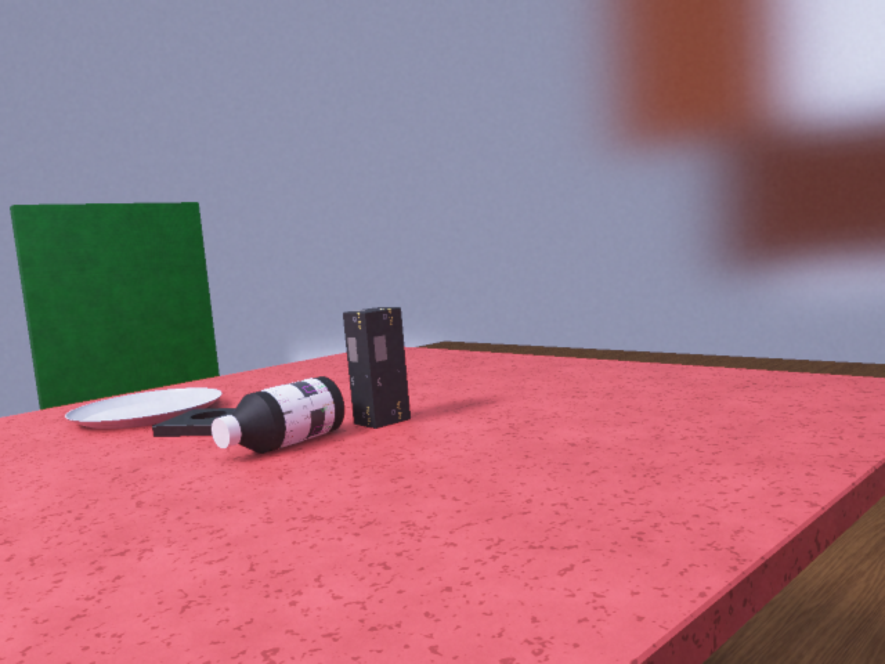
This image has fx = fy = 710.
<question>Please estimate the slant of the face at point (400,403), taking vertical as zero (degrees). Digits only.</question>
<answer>0</answer>
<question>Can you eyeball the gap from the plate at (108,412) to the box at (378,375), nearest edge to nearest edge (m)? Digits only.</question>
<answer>0.24</answer>
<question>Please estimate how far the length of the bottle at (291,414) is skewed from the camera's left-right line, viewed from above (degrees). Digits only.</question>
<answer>50</answer>
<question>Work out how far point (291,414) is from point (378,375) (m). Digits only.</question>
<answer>0.11</answer>
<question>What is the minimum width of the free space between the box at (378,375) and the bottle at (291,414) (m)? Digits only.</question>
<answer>0.03</answer>
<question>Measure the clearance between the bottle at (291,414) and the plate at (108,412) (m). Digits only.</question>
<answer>0.20</answer>
